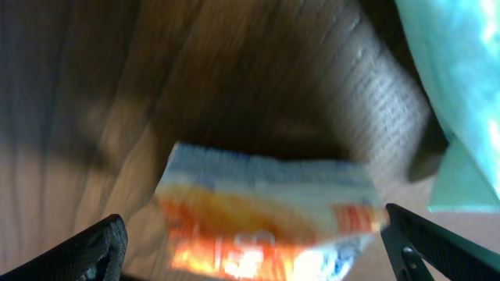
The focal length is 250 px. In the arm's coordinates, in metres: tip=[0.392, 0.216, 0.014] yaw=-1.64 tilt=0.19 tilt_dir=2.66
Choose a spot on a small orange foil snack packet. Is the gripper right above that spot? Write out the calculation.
Small orange foil snack packet: at (258, 204)
Where the gripper would land: (247, 232)
Offset right in the picture ≈ 0.004 m
Offset up in the picture ≈ 0.018 m
Picture right, in the arm's axes = (cos(yaw), sin(yaw)) = (cos(-1.64), sin(-1.64)) = (-0.069, -0.998)
Picture up, in the arm's axes = (-sin(yaw), cos(yaw)) = (0.998, -0.069)
Move = offset right × picture right + offset up × picture up = 0.004 × (-0.069, -0.998) + 0.018 × (0.998, -0.069) = (0.018, -0.005) m
New position = tip + move = (0.392, 0.216) + (0.018, -0.005) = (0.410, 0.211) m
Length of the move = √(0.018² + (-0.005)²) = 0.019 m
Lined up (within 0.02 m)? 0.019 < 0.02, so yes
